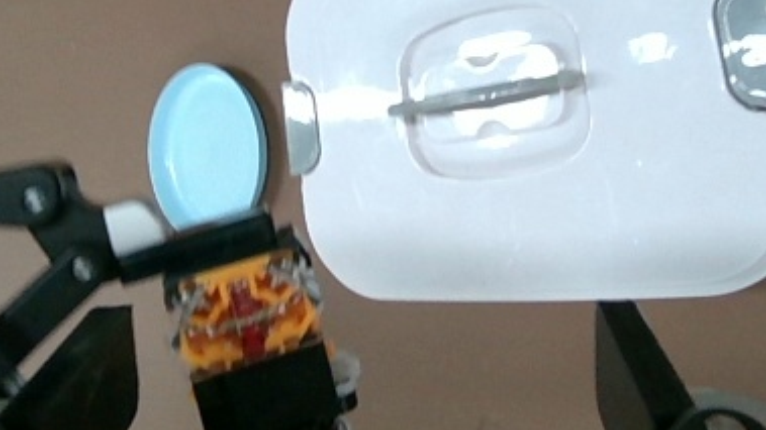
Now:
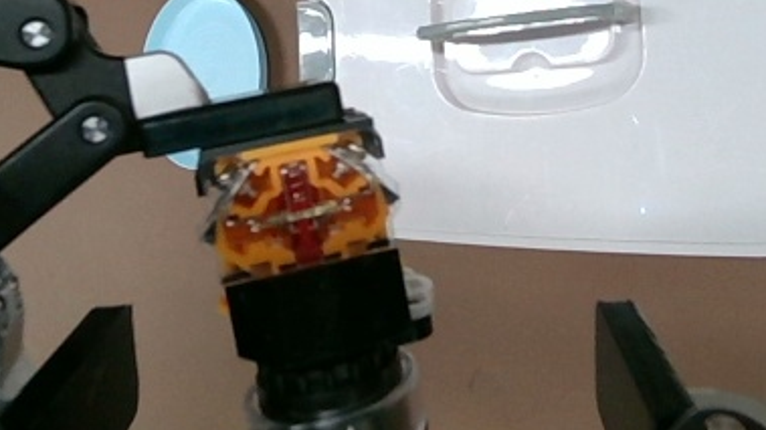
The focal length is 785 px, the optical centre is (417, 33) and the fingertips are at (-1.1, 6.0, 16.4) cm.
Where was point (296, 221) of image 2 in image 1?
[242, 326]
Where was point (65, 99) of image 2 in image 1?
[59, 246]
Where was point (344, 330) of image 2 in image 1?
[285, 410]
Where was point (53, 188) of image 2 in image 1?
[53, 317]
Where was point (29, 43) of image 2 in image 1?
[29, 208]
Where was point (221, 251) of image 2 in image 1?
[185, 355]
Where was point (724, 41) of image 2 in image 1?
[659, 100]
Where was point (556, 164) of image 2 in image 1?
[523, 222]
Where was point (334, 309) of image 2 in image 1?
[276, 395]
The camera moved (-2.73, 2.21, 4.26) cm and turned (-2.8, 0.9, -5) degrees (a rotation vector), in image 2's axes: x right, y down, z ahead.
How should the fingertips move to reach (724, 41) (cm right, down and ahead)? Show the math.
Same point in image 1: (659, 100)
Lens distortion: small
Without the rotation = (659, 100) rotated by (2.8, -0.9, 5) degrees = (640, 81)
Disparity in x = 640 - 724 = -84 px
Pixels from centre = 640 - 417 = 223 px
Depth = (focal length × move right - pixels from centre × move ahead) / disparity = (785 × (-2.73) - 223 × 4.26) / (-84) = (-2143.05 - 949.98) / (-84) = -3093.03 / (-84) = 36.8 cm
Right of the camera = (x - centre x) × depth / focal length = (724 - 417) × 36.8 / 785 = 14.4 cm
Down from the camera = (y - centre y) × depth / focal length = (41 - 33) × 36.8 / 785 = 0.4 cm
Offset = (right, down, depth) - fingertips = (14.4, 0.4, 36.8) - (-1.1, 6.0, 16.4) = (15.5, -5.6, 20.4) cm
Between the fingers? no
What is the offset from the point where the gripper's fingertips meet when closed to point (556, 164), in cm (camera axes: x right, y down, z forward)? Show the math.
Same point in image 1: (523, 222)
Lens distortion: small
Without the rotation = (523, 222) rotated by (2.8, -0.9, 5) degrees = (494, 189)
Disparity in x = 494 - 556 = -62 px
Pixels from centre = 494 - 417 = 77 px
Depth = (focal length × move right - pixels from centre × move ahead) / disparity = (785 × (-2.73) - 77 × 4.26) / (-62) = (-2143.05 - 328.02) / (-62) = -2471.07 / (-62) = 39.9 cm
Right of the camera = (x - centre x) × depth / focal length = (556 - 417) × 39.9 / 785 = 7.1 cm
Down from the camera = (y - centre y) × depth / focal length = (164 - 33) × 39.9 / 785 = 6.7 cm
Offset = (right, down, depth) - fingertips = (7.1, 6.7, 39.9) - (-1.1, 6.0, 16.4) = (8.2, 0.7, 23.5) cm
Between the fingers? no
